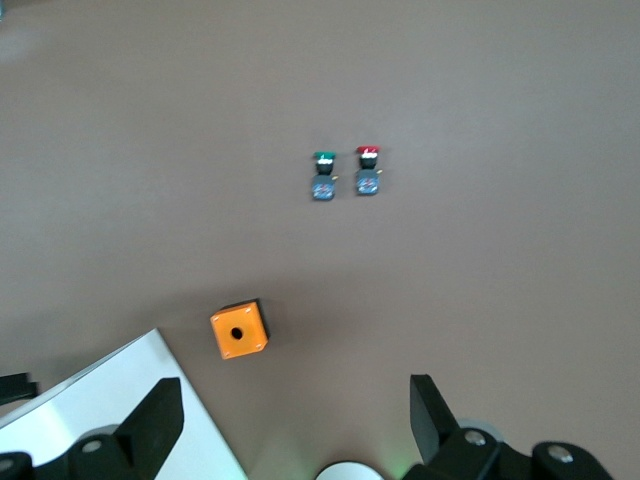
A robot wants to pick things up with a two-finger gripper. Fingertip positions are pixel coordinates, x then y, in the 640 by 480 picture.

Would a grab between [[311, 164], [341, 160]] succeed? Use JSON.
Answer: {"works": true}

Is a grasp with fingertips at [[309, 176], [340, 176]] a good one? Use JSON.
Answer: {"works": true}

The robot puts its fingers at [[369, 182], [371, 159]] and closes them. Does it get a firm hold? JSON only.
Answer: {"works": false, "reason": "too_narrow"}

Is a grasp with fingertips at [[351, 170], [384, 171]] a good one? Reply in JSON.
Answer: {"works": true}

